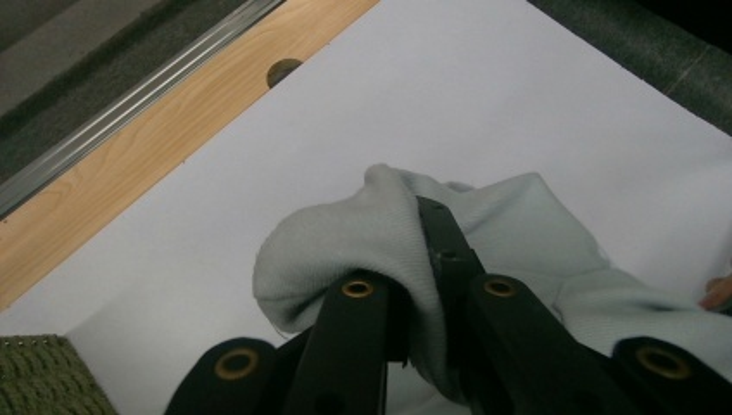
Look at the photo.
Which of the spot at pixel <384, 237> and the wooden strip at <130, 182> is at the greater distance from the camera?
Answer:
wooden strip at <130, 182>
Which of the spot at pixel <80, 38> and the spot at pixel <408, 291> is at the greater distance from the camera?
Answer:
spot at pixel <80, 38>
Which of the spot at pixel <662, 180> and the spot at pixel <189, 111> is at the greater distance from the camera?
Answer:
spot at pixel <189, 111>
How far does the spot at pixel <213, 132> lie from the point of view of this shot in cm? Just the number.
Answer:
40.7
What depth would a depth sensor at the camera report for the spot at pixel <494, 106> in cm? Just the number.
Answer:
38.3
